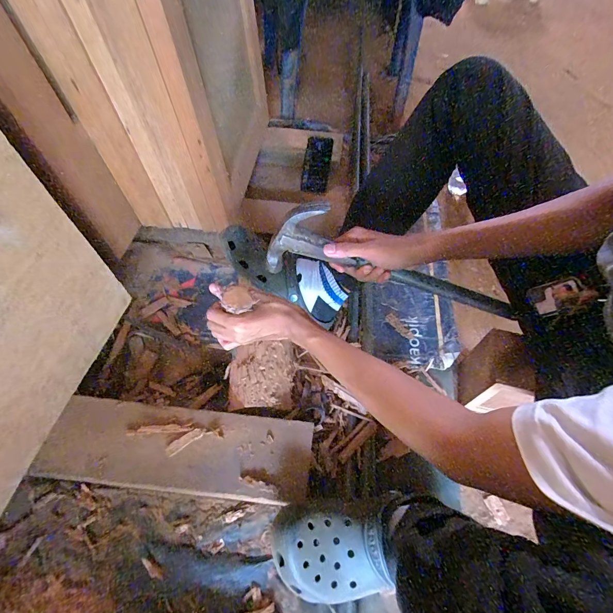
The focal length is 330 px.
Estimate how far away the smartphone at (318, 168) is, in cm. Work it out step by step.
Edges: (321, 136), (312, 193)
Actual span parallel to the image plane ≈ 16.6 cm
Span in the image = √((321 − 312)² + (193 − 136)²) = 58 px
Depth = focal length × actual span / span in the image = 330 × 16.6 / 58 = 94.4 cm
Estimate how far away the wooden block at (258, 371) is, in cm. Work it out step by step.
Edges: (264, 340), (264, 407)
Actual span parallel to the image plane ≈ 12.2 cm
Span in the image = 407 − 340 = 67 px
Depth = focal length × actual span / span in the image = 330 × 12.2 / 67 = 60.1 cm
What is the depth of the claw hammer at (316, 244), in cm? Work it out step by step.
Edges: (266, 255), (510, 305)
Actual span parallel to the image plane ≈ 34.0 cm
Span in the image = √((510 − 266)² + (305 − 255)²) = 249 px
Depth = focal length × actual span / span in the image = 330 × 34.0 / 249 = 45.1 cm
